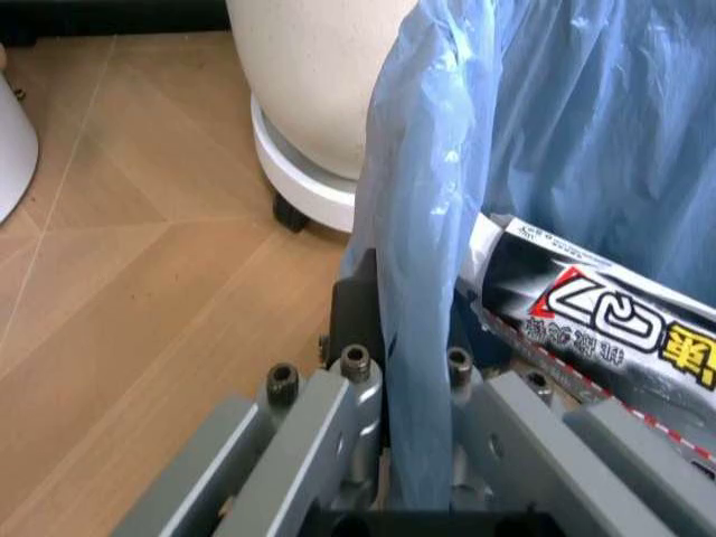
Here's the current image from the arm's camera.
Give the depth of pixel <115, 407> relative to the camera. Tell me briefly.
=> Seen from the camera, pixel <115, 407> lies at a depth of 0.479 m.
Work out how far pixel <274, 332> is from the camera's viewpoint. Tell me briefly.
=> From the viewpoint of this photo, pixel <274, 332> is 0.532 m away.
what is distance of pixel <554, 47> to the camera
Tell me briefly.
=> From the viewpoint of this photo, pixel <554, 47> is 0.165 m away.
